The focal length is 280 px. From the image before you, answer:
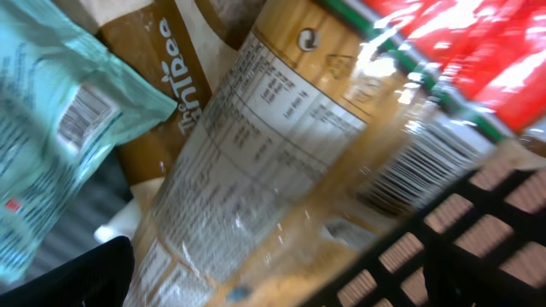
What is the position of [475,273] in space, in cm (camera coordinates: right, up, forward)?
(5.1, -3.0, 7.0)

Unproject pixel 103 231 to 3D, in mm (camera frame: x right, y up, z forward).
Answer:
(-91, -41, 146)

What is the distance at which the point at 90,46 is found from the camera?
12.4cm

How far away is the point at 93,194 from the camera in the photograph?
0.465 feet

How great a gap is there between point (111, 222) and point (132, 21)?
101mm

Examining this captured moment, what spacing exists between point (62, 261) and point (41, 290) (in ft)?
0.364

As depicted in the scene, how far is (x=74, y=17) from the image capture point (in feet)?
0.401

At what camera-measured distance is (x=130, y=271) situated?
0.094 m

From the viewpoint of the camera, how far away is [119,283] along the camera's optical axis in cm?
8.7

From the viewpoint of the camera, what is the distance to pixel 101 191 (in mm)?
143

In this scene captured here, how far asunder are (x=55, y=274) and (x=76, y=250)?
0.327 ft

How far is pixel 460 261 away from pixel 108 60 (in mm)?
155

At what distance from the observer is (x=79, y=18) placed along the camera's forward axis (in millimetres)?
123

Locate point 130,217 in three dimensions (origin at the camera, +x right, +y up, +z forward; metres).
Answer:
(-0.076, -0.033, 0.145)

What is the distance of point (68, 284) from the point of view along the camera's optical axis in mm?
66

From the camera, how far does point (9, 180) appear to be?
0.126 meters

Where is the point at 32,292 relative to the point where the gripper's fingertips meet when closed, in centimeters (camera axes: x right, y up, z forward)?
(-5.1, 0.4, -3.6)
